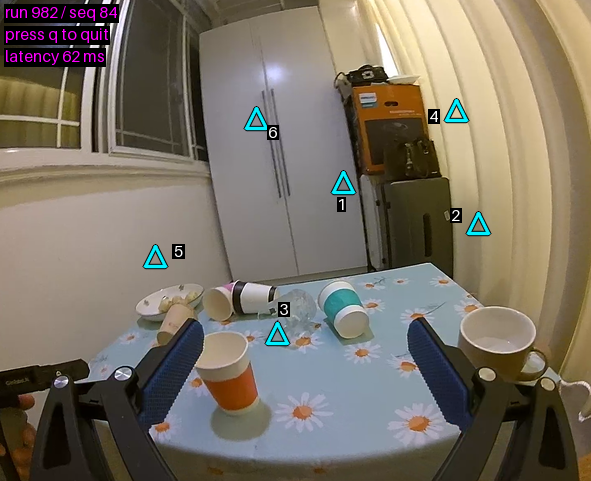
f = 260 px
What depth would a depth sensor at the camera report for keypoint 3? 43.4 centimetres
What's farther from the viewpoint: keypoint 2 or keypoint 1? Keypoint 1
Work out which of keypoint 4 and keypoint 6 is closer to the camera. Keypoint 4
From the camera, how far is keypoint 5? 107.3 centimetres
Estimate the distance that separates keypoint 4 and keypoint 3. 122.9 centimetres
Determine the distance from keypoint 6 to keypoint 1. 76.8 centimetres
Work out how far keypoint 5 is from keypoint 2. 154.3 centimetres
